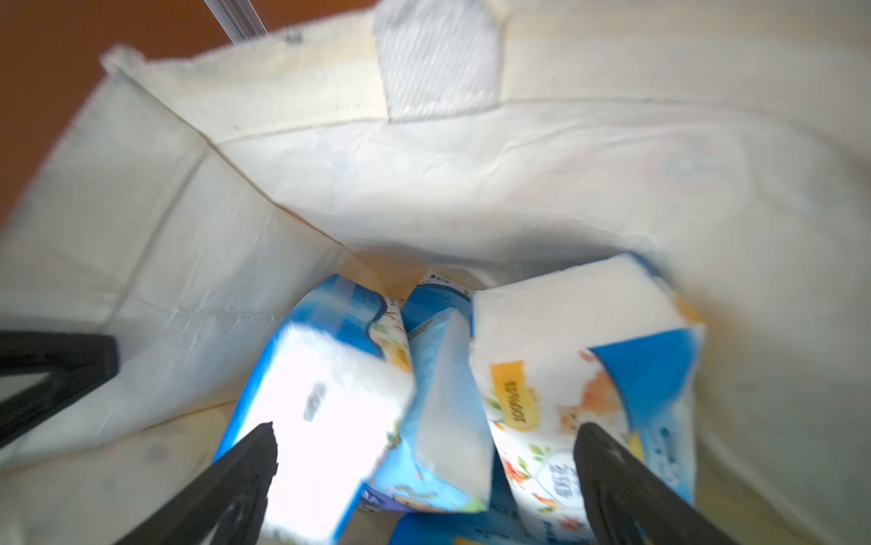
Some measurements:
> With depth held fixed, what translation aligns the gripper with the canvas bag near (423, 189)? (Unit: centimetres) No need to be exact.
0 cm left; 5 cm up
> What's the along-axis gap between the gripper tips and the canvas bag near (423, 189)? (Unit: centimetres) No need to be exact.
~8 cm
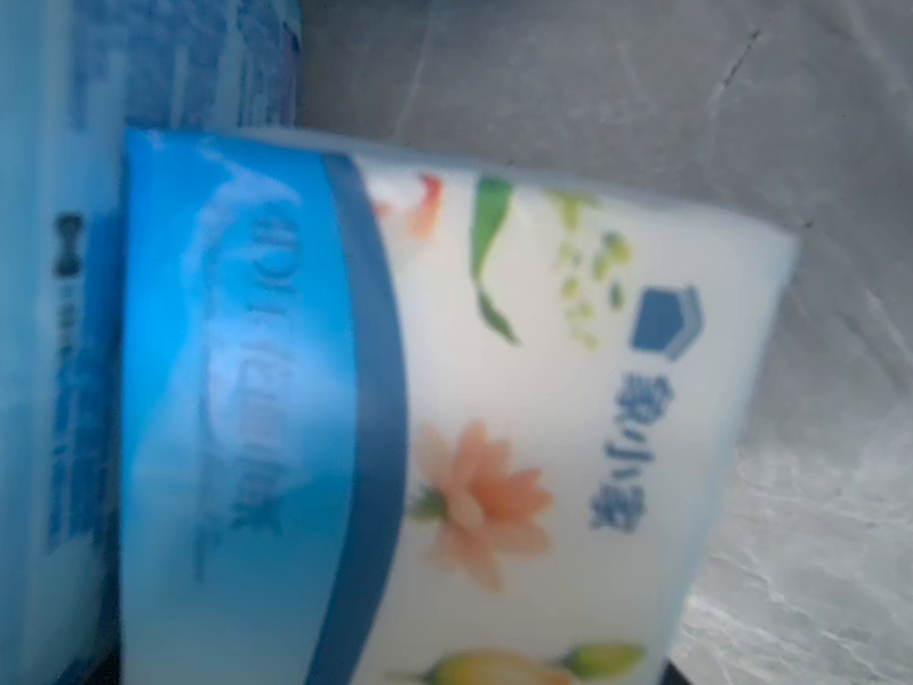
> With depth held fixed, what translation aligns the gripper with the tissues near (426, 435)? (Unit: centimetres) No need to be exact.
0 cm right; 6 cm up
